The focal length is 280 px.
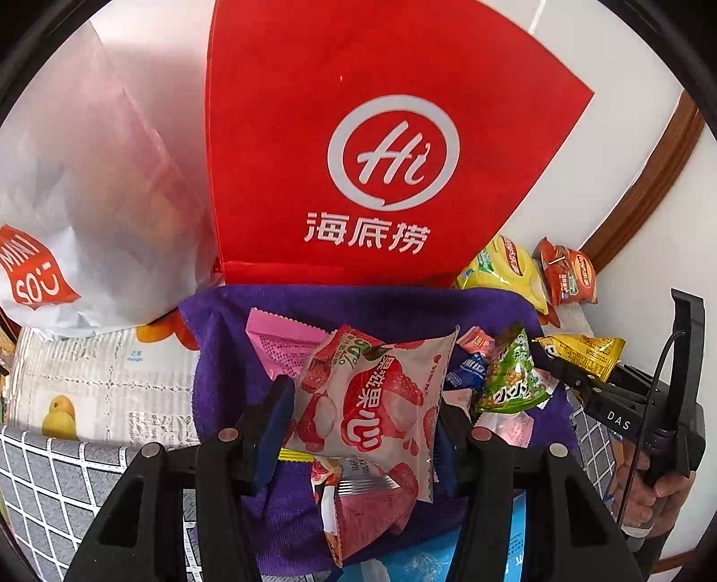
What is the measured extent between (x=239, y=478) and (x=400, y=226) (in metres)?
0.19

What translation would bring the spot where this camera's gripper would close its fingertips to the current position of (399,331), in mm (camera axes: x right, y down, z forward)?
(44, -15, 130)

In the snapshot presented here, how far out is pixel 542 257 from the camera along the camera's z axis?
0.41m

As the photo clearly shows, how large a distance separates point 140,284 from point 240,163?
0.378ft

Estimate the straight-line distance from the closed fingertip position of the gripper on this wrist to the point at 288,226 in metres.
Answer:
0.12

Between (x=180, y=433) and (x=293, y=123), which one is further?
(x=180, y=433)

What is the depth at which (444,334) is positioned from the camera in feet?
0.90

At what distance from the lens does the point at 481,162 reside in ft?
0.50

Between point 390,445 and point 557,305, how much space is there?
45.3 cm

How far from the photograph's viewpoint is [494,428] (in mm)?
208

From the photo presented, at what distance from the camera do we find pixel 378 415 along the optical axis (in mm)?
96

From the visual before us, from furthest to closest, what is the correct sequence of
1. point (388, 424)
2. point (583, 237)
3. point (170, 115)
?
point (583, 237) → point (170, 115) → point (388, 424)

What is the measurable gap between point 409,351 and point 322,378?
3.7cm

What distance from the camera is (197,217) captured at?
192mm

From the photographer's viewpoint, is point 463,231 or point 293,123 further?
point 463,231

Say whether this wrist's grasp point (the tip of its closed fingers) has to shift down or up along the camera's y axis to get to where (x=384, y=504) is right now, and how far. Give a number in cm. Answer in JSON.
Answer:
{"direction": "down", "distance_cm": 7.1}

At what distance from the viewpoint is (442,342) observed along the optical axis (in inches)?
3.96

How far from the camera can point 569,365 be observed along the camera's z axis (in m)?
0.18

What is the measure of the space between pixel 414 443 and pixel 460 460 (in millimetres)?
22

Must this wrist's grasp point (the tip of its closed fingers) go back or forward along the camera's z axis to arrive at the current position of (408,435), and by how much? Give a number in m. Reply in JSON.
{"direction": "back", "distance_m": 0.041}

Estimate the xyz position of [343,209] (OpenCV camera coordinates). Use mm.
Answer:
(-7, -69, 180)

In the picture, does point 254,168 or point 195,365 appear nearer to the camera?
point 254,168

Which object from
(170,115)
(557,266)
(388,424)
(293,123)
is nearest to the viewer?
(388,424)

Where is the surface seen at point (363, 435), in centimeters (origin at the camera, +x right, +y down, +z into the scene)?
(0.3, 4.6, 9.5)

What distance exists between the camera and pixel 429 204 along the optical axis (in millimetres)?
182

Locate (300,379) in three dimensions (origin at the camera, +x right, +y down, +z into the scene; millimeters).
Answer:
(-23, 30, 113)

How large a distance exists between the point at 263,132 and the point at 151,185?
8.9 centimetres
